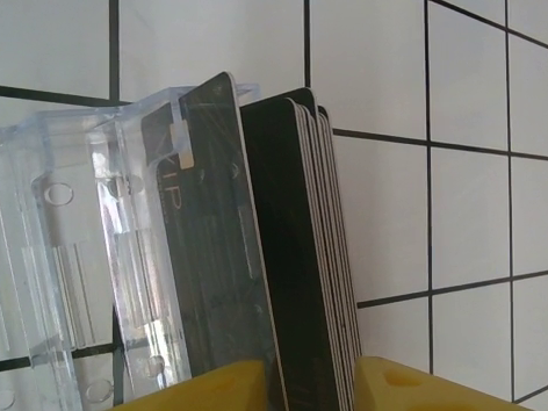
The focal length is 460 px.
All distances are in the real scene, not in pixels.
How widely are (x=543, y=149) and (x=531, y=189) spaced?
1.68 inches

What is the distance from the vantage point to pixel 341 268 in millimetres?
100

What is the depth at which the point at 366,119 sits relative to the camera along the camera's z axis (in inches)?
10.61

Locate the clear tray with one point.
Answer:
(21, 280)

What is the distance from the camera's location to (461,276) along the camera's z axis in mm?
315

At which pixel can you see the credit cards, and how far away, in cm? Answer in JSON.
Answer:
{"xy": [302, 280], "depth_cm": 9.8}

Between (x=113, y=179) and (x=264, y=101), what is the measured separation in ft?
0.367

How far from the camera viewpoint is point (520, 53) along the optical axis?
365 millimetres

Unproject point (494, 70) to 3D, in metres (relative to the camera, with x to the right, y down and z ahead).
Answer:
(0.169, -0.104, 0.344)

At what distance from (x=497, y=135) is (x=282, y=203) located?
304mm

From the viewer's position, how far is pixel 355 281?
0.858 feet

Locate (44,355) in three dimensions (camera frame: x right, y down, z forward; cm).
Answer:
(-8.6, 5.7, 17.5)

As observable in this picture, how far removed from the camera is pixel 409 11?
0.292 meters

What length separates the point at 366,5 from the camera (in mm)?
272

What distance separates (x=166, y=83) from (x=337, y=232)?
0.135 metres

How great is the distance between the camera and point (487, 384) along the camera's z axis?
330 millimetres

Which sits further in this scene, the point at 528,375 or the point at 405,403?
the point at 528,375

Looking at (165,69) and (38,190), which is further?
(165,69)

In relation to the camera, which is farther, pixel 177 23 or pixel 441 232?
pixel 441 232
